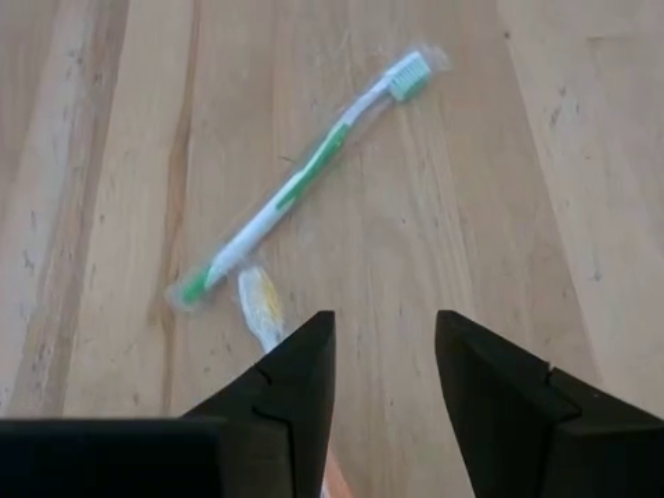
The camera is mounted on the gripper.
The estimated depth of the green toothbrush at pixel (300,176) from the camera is 22.9 centimeters.
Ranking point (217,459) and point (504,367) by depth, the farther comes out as point (504,367).
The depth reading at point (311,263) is 21.5 centimeters.
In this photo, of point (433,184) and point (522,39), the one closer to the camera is point (433,184).
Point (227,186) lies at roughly 23.4 centimeters from the camera.
